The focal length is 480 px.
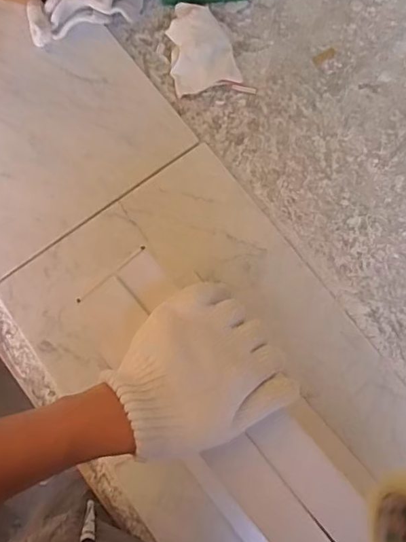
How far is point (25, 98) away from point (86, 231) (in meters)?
0.202

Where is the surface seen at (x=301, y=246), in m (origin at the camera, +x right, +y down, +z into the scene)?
(0.114, -0.029, 0.555)

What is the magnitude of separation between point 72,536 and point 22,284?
273 mm

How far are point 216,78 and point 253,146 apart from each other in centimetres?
10.0

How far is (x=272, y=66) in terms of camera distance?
62.2 centimetres

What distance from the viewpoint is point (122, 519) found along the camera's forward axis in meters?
0.493

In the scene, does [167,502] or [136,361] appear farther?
[167,502]

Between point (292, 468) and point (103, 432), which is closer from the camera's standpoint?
point (103, 432)

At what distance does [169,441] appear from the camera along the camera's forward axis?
31.0cm

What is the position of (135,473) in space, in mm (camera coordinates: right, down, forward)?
(-71, 213, 494)

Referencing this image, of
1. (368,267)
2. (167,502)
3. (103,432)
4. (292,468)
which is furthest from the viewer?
(368,267)

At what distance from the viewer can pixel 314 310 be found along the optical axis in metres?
0.531

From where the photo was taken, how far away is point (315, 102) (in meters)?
0.608

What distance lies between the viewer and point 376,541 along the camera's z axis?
25.6cm

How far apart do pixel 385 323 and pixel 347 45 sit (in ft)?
1.194

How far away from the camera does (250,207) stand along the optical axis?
557 mm

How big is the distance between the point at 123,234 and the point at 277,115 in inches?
9.65

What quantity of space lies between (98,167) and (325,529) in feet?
1.484

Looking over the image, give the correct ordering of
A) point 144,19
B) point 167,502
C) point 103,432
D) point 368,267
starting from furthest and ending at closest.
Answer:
point 144,19, point 368,267, point 167,502, point 103,432

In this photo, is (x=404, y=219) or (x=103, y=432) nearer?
(x=103, y=432)

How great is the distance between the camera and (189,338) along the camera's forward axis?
0.338 m

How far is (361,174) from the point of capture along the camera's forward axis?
580 millimetres

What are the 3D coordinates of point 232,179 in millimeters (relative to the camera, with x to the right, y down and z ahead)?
(35, -108, 566)
